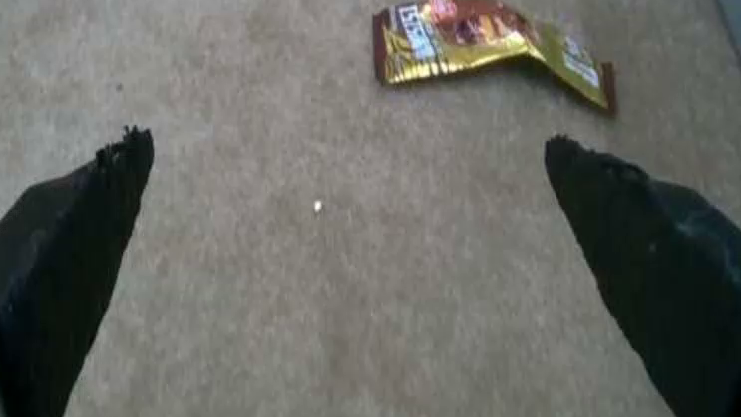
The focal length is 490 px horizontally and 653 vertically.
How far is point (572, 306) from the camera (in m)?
0.326
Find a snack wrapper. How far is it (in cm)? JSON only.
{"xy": [481, 39], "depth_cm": 41.0}
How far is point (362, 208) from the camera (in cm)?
37.1
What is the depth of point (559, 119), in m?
0.399
